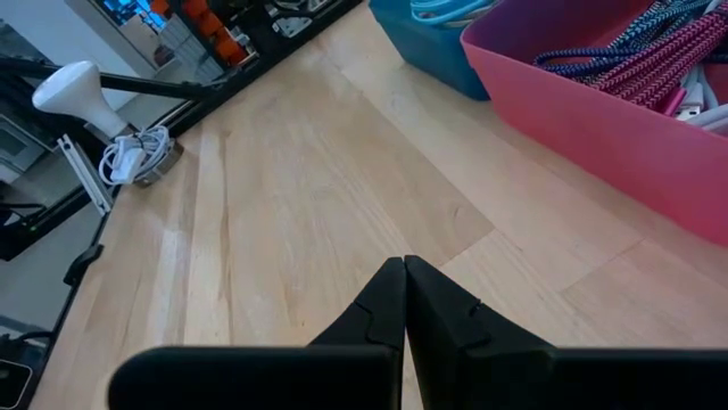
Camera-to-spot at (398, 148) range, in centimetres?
Around 30.8cm.
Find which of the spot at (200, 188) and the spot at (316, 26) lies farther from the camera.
The spot at (316, 26).
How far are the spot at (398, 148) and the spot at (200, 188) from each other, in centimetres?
Around 28.3cm.
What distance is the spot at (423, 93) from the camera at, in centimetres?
Around 34.5cm.
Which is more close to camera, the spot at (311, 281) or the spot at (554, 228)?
The spot at (554, 228).
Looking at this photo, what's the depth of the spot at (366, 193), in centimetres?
Around 29.0cm.
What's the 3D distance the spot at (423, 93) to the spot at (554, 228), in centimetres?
Around 19.7cm.
